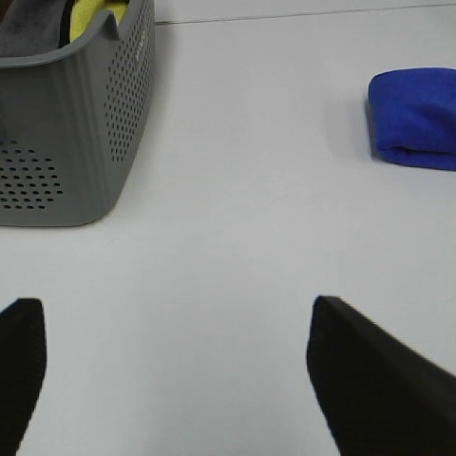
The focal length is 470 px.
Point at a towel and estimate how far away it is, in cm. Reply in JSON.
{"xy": [430, 116], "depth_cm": 46.3}
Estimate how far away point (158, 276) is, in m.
0.41
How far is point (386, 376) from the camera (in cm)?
8.4
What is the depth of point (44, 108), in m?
0.34
